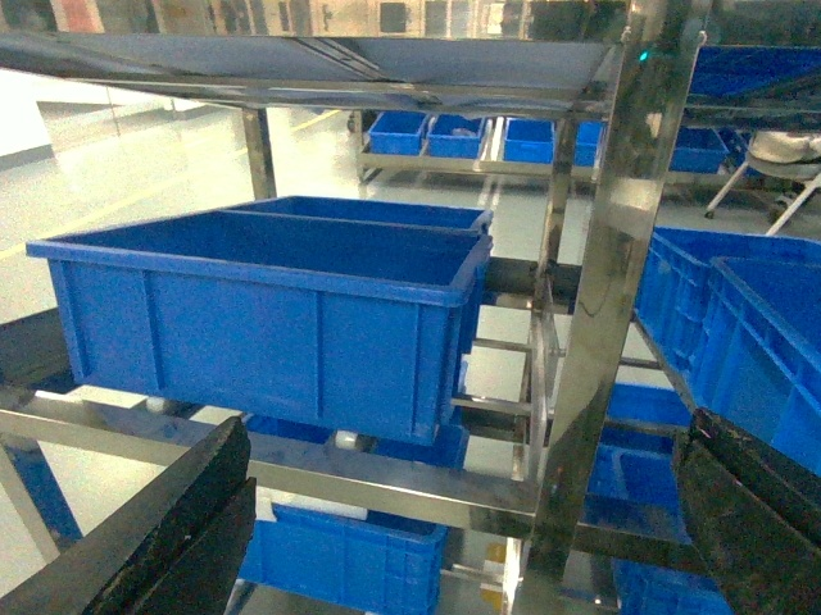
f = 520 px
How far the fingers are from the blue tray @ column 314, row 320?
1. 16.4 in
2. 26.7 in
1. 16.4 in
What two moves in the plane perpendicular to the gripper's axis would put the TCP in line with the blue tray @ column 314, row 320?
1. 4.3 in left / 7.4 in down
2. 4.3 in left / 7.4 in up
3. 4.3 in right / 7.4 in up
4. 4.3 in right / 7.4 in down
1. 4.3 in left / 7.4 in down
